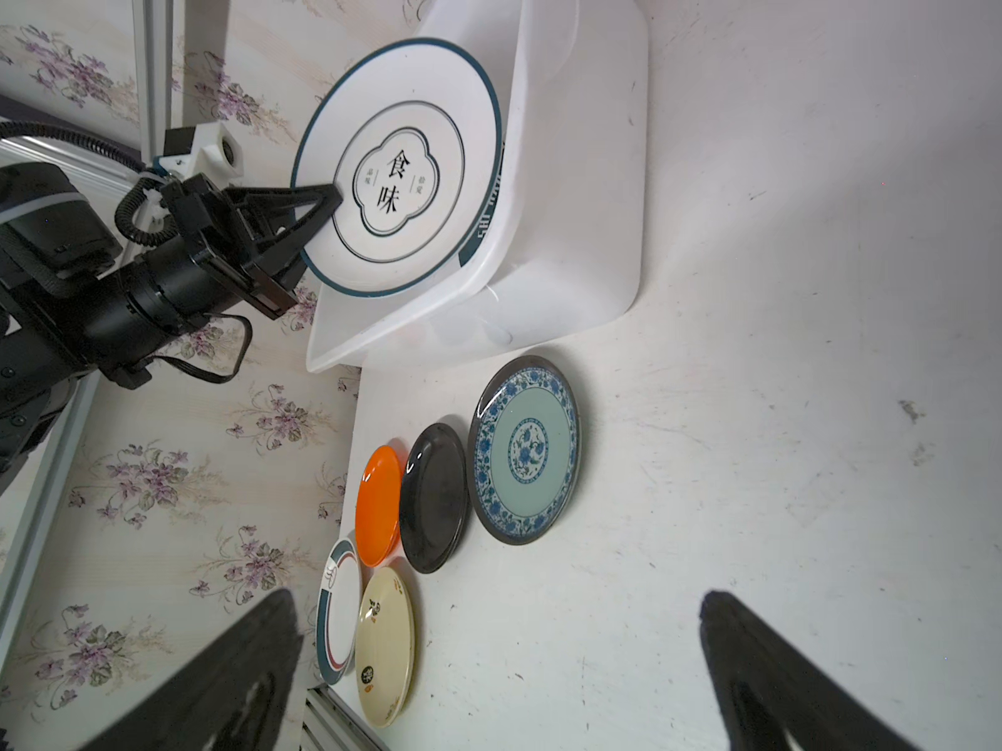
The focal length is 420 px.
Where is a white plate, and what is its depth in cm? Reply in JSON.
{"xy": [401, 136], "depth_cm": 32.7}
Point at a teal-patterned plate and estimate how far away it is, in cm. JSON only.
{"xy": [522, 442], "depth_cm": 38.6}
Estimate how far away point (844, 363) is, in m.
0.207
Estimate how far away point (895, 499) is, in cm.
18.2
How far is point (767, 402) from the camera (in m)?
0.231
